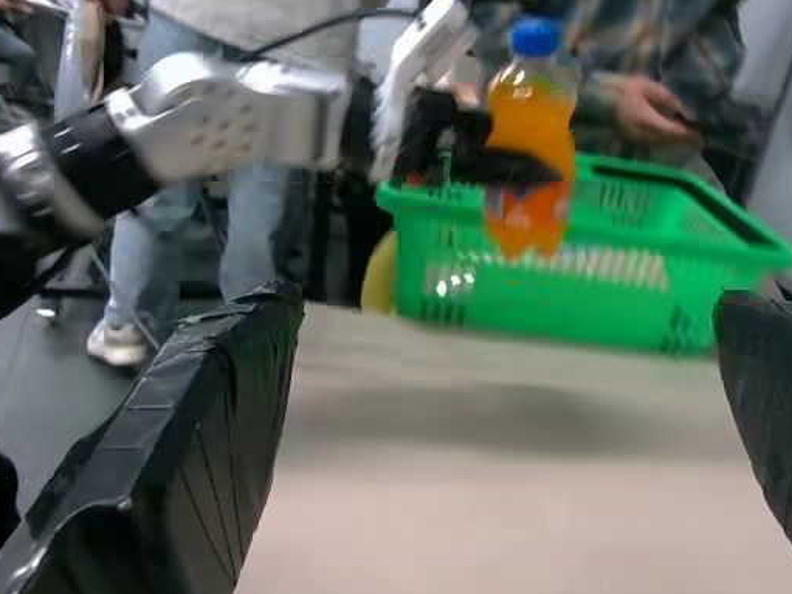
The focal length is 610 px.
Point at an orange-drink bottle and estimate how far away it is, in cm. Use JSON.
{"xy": [532, 93], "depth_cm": 39.4}
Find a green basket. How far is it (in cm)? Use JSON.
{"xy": [625, 295], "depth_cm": 59.5}
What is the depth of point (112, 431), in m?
0.060
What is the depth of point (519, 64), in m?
0.394
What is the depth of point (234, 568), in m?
0.074
